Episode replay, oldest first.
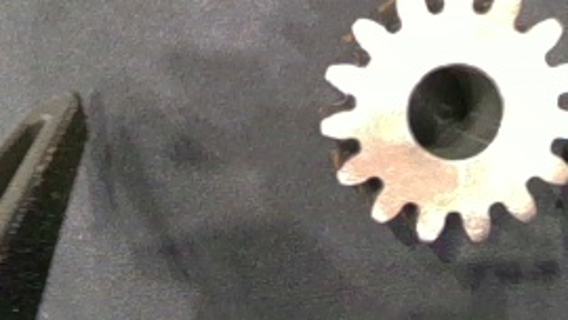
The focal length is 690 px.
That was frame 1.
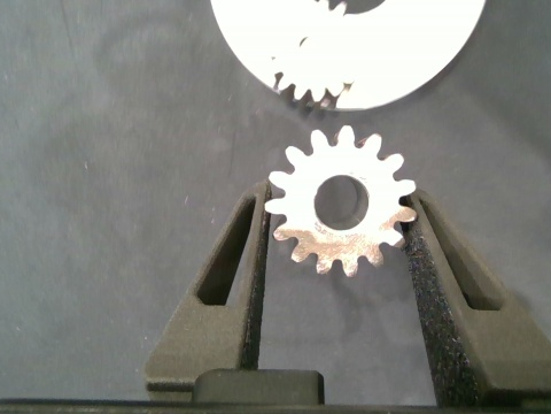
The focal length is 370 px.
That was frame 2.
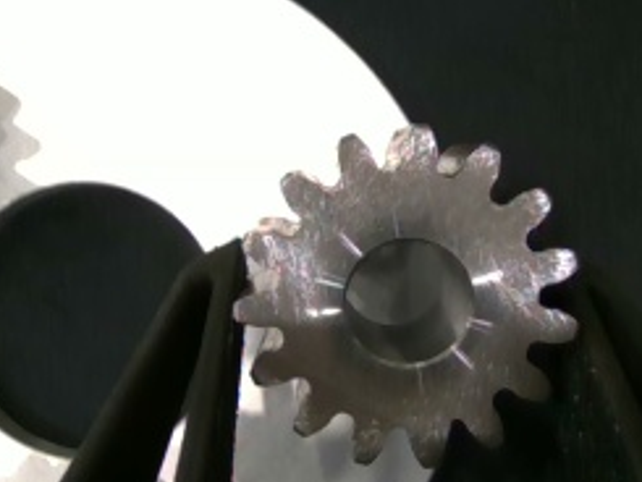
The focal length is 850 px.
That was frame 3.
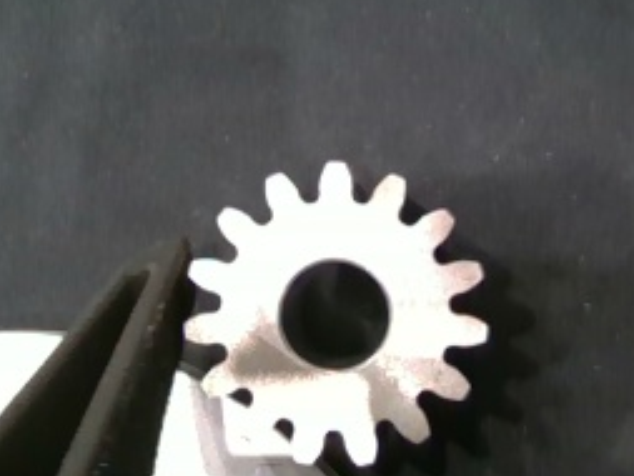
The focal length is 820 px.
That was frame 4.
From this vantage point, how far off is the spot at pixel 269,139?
13.8 centimetres
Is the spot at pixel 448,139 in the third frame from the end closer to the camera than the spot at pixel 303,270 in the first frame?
No
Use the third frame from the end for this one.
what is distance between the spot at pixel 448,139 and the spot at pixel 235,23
12.2 centimetres
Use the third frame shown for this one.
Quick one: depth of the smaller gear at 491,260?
10.5 centimetres
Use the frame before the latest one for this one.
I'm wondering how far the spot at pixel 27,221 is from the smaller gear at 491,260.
9.2 centimetres
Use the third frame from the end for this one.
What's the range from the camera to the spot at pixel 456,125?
18.5 centimetres
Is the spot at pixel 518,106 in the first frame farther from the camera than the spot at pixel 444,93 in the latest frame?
No
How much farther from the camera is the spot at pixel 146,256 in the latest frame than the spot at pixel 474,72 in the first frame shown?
2.7 centimetres
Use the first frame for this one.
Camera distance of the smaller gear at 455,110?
12.8 centimetres
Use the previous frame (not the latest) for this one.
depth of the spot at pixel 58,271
15.7 centimetres
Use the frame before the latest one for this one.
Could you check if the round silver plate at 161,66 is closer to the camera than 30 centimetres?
Yes
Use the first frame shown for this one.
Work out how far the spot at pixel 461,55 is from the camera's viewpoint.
10.7 centimetres
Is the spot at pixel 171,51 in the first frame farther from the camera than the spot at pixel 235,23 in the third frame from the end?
No
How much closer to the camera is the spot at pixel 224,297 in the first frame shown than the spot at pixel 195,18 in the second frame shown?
5.5 centimetres
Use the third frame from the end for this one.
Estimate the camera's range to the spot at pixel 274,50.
18.2 centimetres
